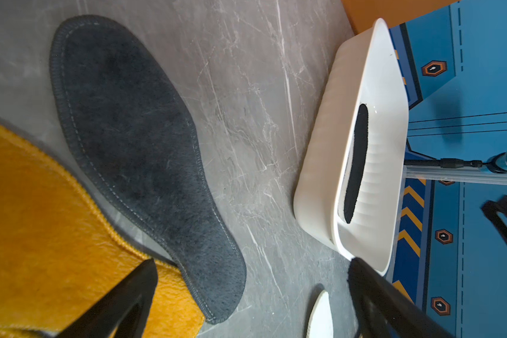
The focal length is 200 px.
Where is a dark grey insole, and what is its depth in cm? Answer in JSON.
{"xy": [128, 126], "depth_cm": 14.5}
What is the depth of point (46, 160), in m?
0.115
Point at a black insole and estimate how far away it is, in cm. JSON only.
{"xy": [362, 120], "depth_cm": 42.0}
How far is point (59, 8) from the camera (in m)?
0.125
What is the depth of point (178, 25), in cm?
17.4
